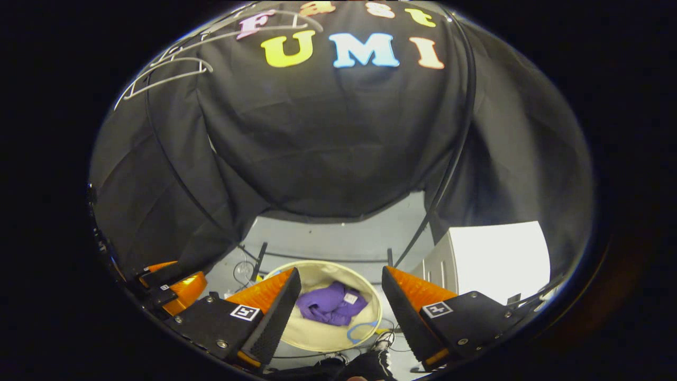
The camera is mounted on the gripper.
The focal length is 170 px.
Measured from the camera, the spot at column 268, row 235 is 107.0 cm away.
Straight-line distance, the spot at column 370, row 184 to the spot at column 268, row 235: 78.7 cm.
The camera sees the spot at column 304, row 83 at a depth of 70.1 cm.
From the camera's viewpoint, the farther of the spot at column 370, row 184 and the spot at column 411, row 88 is the spot at column 370, row 184.
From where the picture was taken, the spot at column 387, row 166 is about 98.1 cm away.
